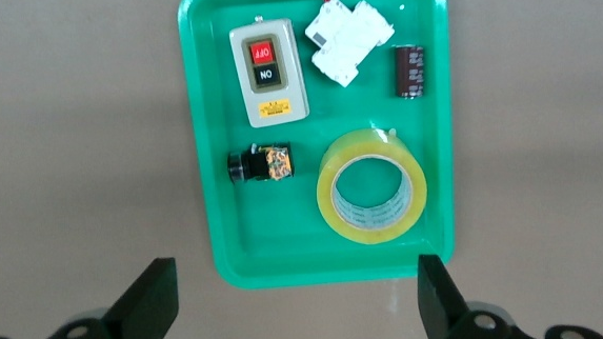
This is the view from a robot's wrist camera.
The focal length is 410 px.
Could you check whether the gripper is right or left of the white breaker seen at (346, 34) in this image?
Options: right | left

left

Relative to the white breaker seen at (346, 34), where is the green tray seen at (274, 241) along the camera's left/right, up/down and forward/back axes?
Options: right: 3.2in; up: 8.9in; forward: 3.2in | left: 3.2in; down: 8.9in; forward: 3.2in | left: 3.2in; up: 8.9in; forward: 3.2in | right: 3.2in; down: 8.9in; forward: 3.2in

left: 3.2in; down: 8.9in; forward: 3.2in

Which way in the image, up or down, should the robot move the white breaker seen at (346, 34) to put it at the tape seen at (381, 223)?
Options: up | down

down

